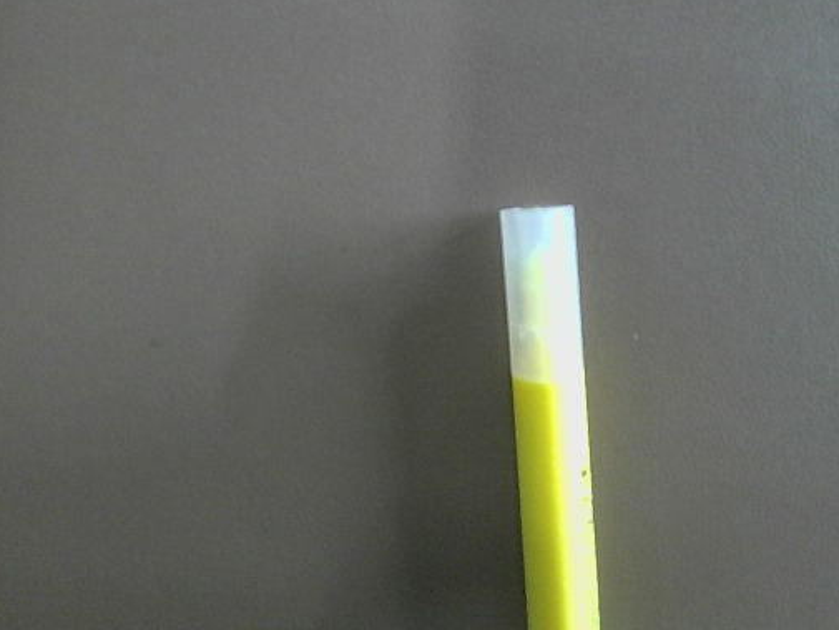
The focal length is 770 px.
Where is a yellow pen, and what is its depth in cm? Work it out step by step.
Position in the image: (539, 235)
Edges: (516, 421), (585, 416)
Span in the image = sqrt((585 - 516)^2 + (421 - 416)^2) = 69 px
True span: about 1.5 cm
Depth = focal length * true span / span in the image = 770 * 1.5 / 69 = 16.7 cm
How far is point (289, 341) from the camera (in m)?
0.170
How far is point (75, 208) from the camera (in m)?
0.168
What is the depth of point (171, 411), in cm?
17.1
